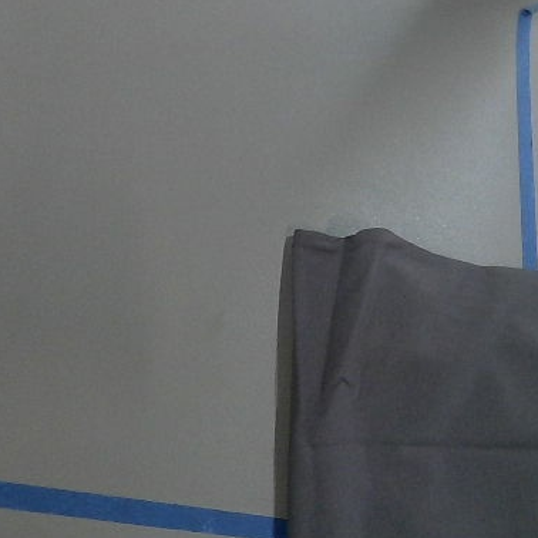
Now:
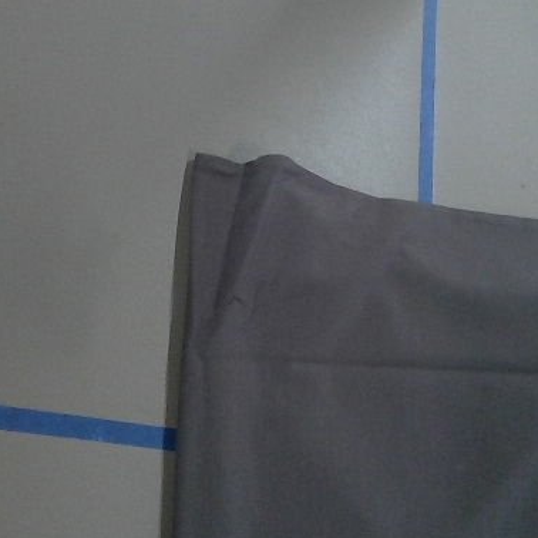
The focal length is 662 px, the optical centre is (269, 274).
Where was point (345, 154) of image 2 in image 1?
[445, 222]
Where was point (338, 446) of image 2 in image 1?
[455, 537]
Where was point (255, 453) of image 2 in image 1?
out of view
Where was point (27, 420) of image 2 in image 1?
[138, 514]
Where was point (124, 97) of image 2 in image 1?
[223, 176]
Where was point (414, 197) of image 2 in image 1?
[519, 263]
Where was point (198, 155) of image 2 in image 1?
[297, 232]
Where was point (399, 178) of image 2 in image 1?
[501, 244]
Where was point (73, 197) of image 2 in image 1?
[177, 280]
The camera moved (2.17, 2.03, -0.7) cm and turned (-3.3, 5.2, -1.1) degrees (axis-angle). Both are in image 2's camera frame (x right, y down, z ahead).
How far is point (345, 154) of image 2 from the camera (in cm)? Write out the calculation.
In image 1: (445, 222)
Lens distortion: small
Without the rotation = (445, 222) rotated by (3.3, -5.2, 1.1) degrees = (384, 188)
Shift in x = 384 - 345 = 39 px
Pixels from centre = 384 - 269 = 115 px
Depth = (focal length * move right - pixels from centre * move ahead) / shift = (662 * 2.17 - 115 * (-0.7)) / 39 = (1436.54 - (-80.5)) / 39 = 1517.04 / 39 = 38.9 cm
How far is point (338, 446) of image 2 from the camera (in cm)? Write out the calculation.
In image 1: (455, 537)
Lens distortion: small
Without the rotation = (455, 537) rotated by (3.3, -5.2, 1.1) degrees = (384, 492)
Shift in x = 384 - 338 = 46 px
Pixels from centre = 384 - 269 = 115 px
Depth = (focal length * move right - pixels from centre * move ahead) / shift = (662 * 2.17 - 115 * (-0.7)) / 46 = (1436.54 - (-80.5)) / 46 = 1517.04 / 46 = 33.0 cm
